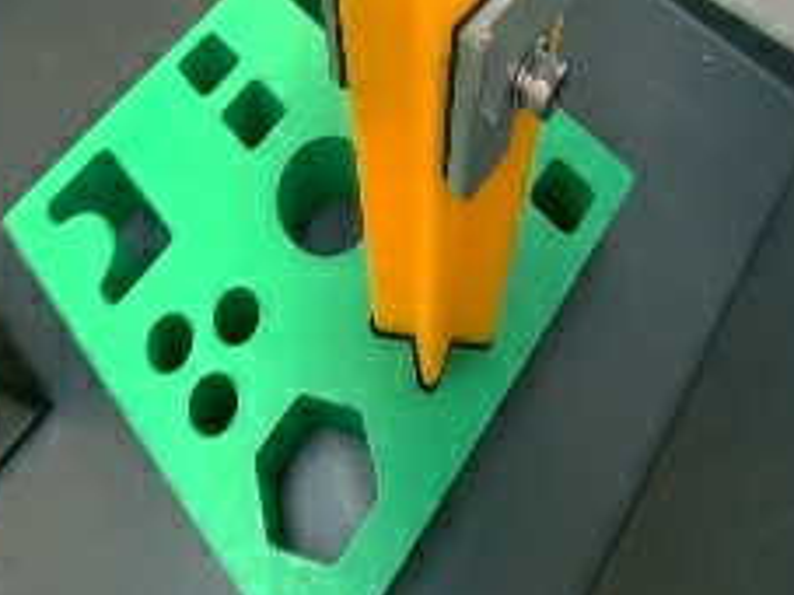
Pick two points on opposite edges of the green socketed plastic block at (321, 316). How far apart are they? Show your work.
Real span ≈ 23.0 cm
Endpoints: (76, 147), (485, 429)
Span in the image = √((485 - 76)² + (429 - 147)²) = 497 px
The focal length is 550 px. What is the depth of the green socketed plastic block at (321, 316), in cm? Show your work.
Distance = focal length · real span / span in the image = 550 · 23.0 / 497 = 25.5 cm
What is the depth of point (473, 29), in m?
0.106
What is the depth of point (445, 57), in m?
0.113
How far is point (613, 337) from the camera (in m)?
0.295
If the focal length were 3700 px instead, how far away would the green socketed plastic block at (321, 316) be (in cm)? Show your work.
Distance = focal length · real span / span in the image = 3700 · 23.0 / 497 = 171.2 cm
